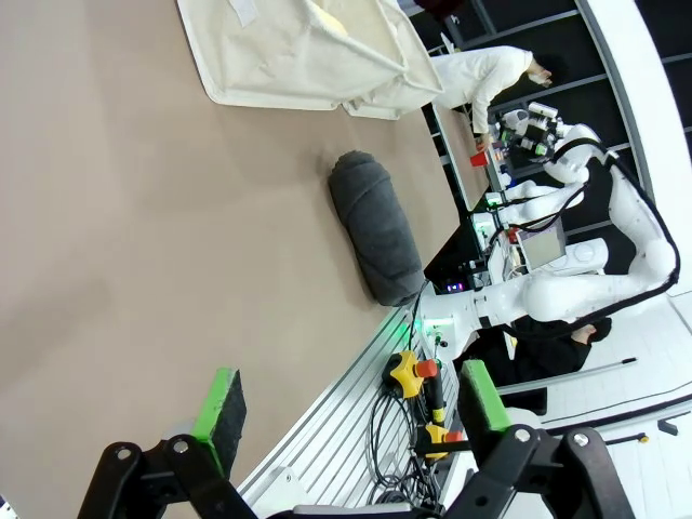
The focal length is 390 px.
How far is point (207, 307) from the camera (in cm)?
29.6
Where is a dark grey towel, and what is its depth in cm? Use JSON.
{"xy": [369, 210], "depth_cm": 48.5}
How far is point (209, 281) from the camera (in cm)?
30.3
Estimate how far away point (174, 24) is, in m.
0.319
